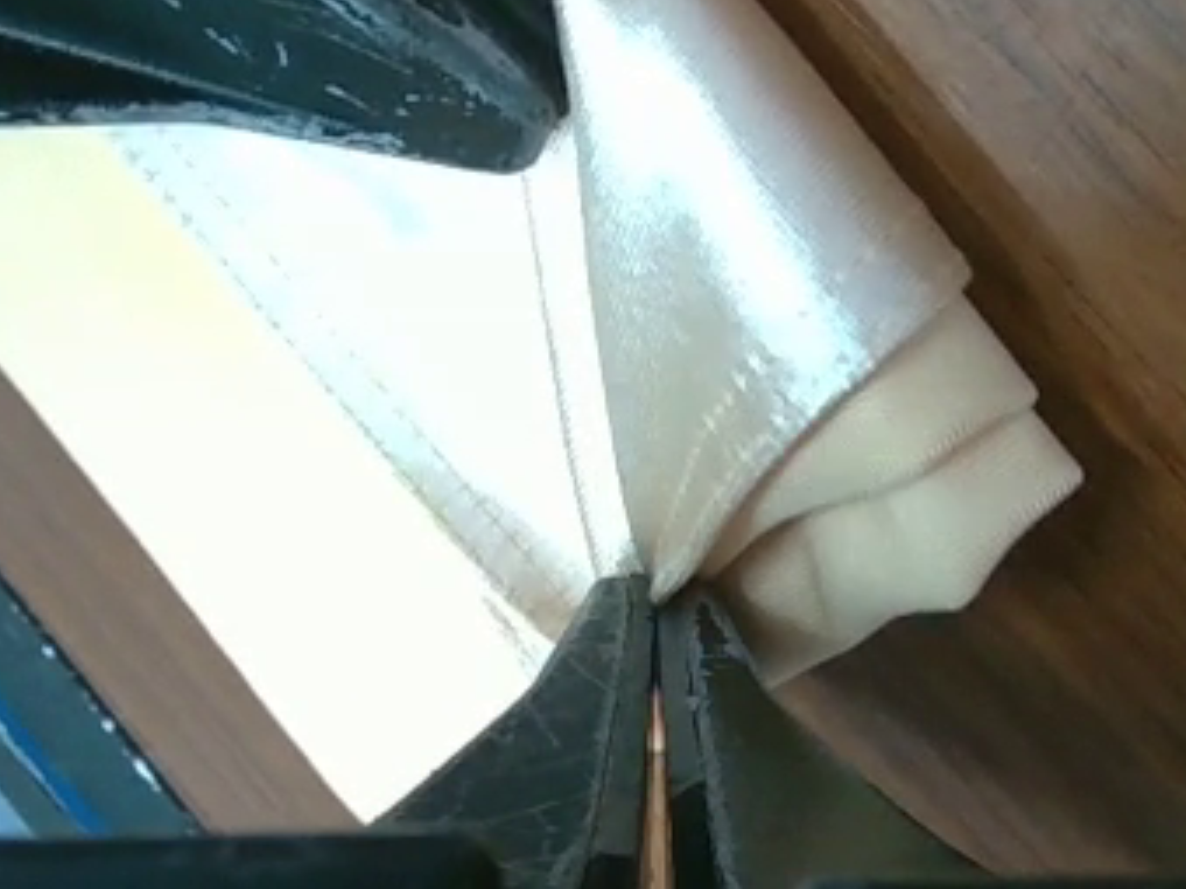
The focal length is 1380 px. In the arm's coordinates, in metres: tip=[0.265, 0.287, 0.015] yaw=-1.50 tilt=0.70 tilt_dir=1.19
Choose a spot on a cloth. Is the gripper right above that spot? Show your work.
Cloth: at (687, 351)
Spot straight below the gripper: (695, 576)
Error right in the image ≈ 0.009 m
Error up in the image ≈ 0.037 m
Image right, in the arm's axes = (cos(yaw), sin(yaw)) = (cos(-1.50), sin(-1.50)) = (0.071, -0.997)
Image up, in the arm's axes = (-sin(yaw), cos(yaw)) = (0.997, 0.071)
Move = error right × image right + error up × image up = 0.009 × (0.071, -0.997) + 0.037 × (0.997, 0.071) = (0.038, -0.006) m
Goal = tip + move = (0.265, 0.287) + (0.038, -0.006) = (0.303, 0.281) m
Length of the move = √(0.038² + (-0.006)²) = 0.038 m
Lined up (within 0.02 m)? 0.038 ≥ 0.02, so no
